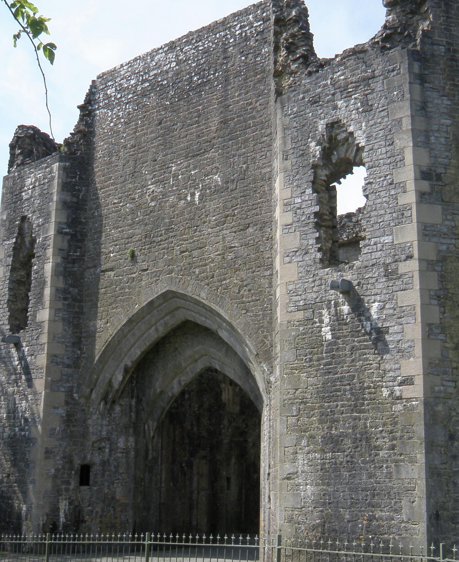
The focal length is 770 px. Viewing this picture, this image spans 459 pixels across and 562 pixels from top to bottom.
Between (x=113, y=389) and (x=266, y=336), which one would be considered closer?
(x=266, y=336)

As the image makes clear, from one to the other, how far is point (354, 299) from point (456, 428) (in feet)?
7.27

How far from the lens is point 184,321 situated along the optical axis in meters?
14.6

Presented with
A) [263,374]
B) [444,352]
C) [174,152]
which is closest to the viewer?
[444,352]

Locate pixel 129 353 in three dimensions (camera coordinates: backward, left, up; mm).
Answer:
(-14640, 1905, -1375)

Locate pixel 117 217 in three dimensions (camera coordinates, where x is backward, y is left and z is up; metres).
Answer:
(-15.13, 2.20, 1.23)

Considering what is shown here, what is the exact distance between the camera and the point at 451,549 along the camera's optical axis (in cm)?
945

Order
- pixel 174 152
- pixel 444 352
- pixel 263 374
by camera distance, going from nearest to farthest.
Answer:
1. pixel 444 352
2. pixel 263 374
3. pixel 174 152

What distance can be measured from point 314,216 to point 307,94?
2.09 metres

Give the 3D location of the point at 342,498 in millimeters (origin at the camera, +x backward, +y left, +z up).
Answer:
(-10292, -1506, -2895)

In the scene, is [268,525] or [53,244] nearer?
[268,525]

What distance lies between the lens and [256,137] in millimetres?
13265

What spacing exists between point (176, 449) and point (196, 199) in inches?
212

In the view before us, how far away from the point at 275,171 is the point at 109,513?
276 inches

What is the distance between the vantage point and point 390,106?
11.3 meters

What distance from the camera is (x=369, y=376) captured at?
34.4ft

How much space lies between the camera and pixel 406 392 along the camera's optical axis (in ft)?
33.0

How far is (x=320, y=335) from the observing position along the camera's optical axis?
11.1 m

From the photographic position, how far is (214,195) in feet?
44.7

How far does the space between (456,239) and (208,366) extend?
6066 millimetres

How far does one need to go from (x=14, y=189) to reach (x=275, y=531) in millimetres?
9479

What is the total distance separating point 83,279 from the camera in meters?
15.3
